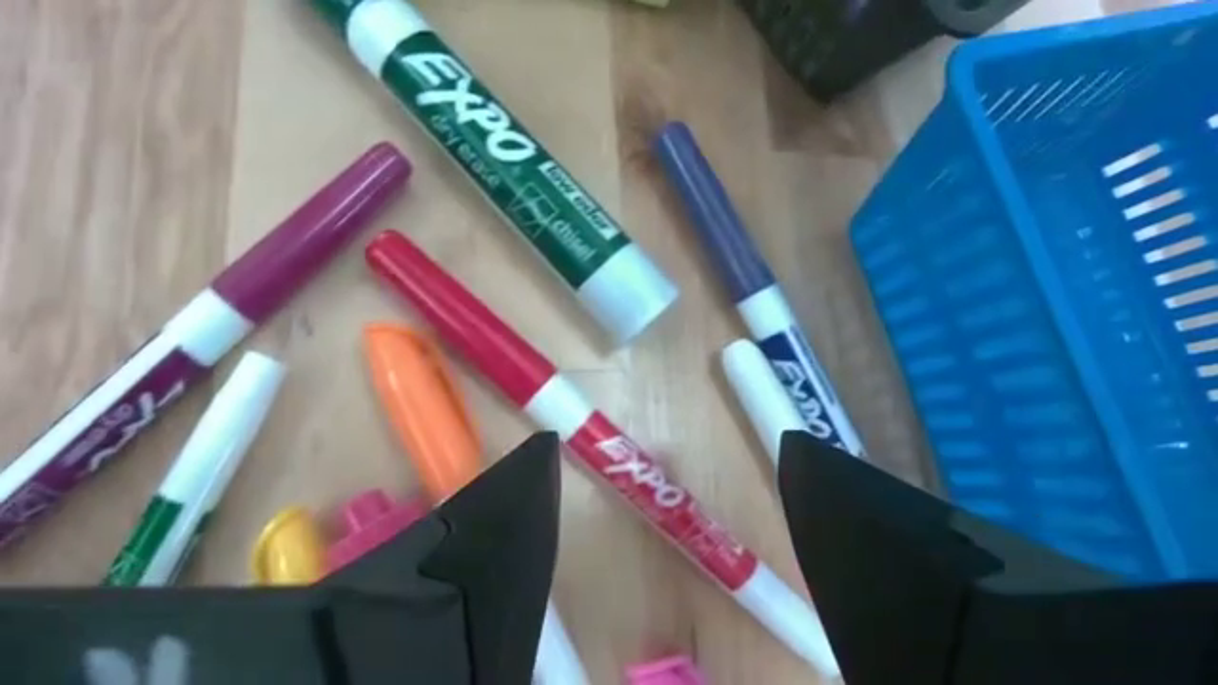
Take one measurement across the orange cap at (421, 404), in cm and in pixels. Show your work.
Actual span ≈ 1.4 cm
Edge pixels: (390, 420), (455, 388)
Span in the image = sqrt((455 - 390)^2 + (420 - 388)^2) = 72 px
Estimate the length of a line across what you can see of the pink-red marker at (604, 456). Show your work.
Actual span ≈ 1.1 cm
Edge pixels: (591, 472), (626, 434)
Span in the image = sqrt((626 - 591)^2 + (472 - 434)^2) = 52 px
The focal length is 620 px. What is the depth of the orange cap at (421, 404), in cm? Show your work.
Depth = focal length * actual span / span in the image = 620 * 1.4 / 72 = 12.1 cm
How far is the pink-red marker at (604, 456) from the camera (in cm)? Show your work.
Depth = focal length * actual span / span in the image = 620 * 1.1 / 52 = 13.1 cm
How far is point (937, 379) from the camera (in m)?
0.143
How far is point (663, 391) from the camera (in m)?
0.144
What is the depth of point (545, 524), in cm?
9.1
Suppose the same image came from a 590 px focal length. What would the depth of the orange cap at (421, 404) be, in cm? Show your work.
Depth = focal length * actual span / span in the image = 590 * 1.4 / 72 = 11.5 cm
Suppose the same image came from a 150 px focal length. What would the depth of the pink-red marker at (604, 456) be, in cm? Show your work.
Depth = focal length * actual span / span in the image = 150 * 1.1 / 52 = 3.2 cm
